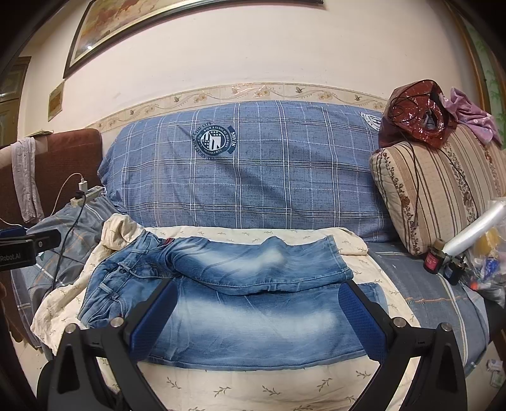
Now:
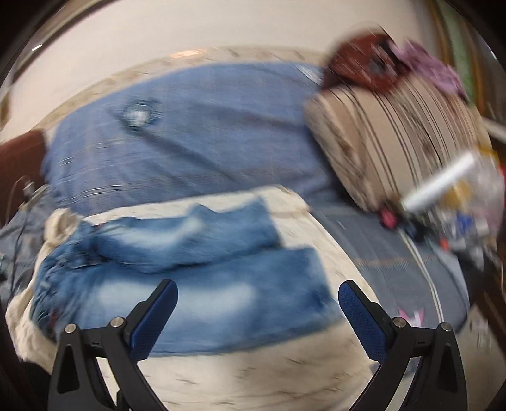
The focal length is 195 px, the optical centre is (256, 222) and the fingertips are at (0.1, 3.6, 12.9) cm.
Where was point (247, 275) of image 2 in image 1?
[327, 304]
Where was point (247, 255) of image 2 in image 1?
[324, 287]
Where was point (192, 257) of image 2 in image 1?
[276, 285]
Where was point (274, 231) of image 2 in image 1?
[346, 267]
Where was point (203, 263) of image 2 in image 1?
[285, 291]
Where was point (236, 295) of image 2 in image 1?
[319, 321]
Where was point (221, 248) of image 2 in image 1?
[300, 279]
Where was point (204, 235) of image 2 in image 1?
[284, 266]
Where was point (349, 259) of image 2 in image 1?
[400, 295]
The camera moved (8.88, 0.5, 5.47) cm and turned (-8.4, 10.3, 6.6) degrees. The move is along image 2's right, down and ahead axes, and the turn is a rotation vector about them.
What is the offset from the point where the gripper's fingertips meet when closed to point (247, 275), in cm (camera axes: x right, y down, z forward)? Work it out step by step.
In image 1: (327, 304)
Lens distortion: too large to triangulate
Depth ≈ 27.6 cm
Right of the camera ≈ -1.3 cm
Down from the camera ≈ 7.7 cm
From the fingertips = (right, down, depth) - fingertips = (-1.3, 7.7, 27.6) - (0.1, 3.6, 12.9) = (-1.4, 4.1, 14.7) cm
Between the fingers? no
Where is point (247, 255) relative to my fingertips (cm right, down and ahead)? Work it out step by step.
In image 1: (324, 287)
Lens distortion: too large to triangulate
Depth ≈ 31.2 cm
Right of the camera = (x - centre x) * depth / focal length = (247 - 256) * 31.2 / 195 = -1.4 cm
Down from the camera = (y - centre y) * depth / focal length = (255 - 222) * 31.2 / 195 = 5.3 cm
From the fingertips = (right, down, depth) - fingertips = (-1.4, 5.3, 31.2) - (0.1, 3.6, 12.9) = (-1.5, 1.7, 18.3) cm
Between the fingers? no
